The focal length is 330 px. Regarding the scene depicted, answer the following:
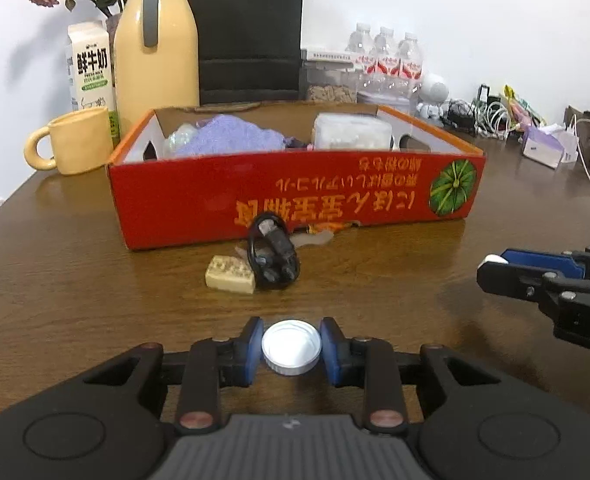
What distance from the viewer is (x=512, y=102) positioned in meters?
0.747

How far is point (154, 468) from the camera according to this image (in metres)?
0.042

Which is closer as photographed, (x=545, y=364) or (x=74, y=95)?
(x=545, y=364)

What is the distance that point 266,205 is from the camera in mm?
238

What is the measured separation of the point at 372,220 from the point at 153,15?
38.4 cm

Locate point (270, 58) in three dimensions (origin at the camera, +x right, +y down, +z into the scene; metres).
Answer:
(-0.047, -0.343, 0.547)

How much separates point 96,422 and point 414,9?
35.48 inches

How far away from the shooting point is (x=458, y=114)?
2.368ft

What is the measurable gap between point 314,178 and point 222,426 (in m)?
0.197

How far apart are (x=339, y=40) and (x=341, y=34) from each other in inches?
0.61

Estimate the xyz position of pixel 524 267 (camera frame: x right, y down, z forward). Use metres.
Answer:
(0.125, 0.014, 0.145)

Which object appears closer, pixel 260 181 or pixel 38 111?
pixel 260 181

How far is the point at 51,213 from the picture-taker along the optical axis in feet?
0.922

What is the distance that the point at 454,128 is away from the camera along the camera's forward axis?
2.414 feet

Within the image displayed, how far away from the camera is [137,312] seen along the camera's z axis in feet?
0.601

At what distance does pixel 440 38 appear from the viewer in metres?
0.667

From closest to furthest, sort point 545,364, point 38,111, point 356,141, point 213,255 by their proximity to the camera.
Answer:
point 545,364 < point 213,255 < point 356,141 < point 38,111

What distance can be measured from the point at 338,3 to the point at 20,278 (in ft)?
2.531

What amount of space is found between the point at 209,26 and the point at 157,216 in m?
0.477

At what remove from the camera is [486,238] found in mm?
281

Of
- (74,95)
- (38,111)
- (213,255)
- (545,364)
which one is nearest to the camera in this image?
(545,364)

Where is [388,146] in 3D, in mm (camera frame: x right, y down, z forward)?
(82, -82, 269)
